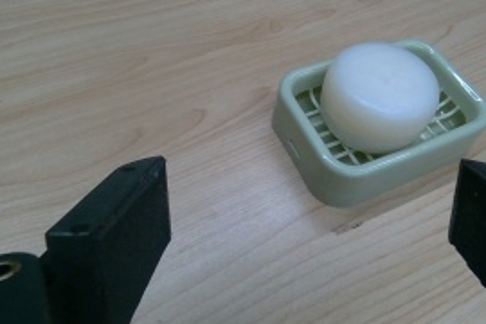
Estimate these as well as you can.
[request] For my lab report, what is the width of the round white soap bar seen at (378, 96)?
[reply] 6.4cm
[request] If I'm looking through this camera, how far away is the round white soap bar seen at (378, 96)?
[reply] 21.1cm
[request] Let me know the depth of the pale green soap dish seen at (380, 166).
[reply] 21.2cm
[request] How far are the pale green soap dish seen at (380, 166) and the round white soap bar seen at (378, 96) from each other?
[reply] 3.8cm
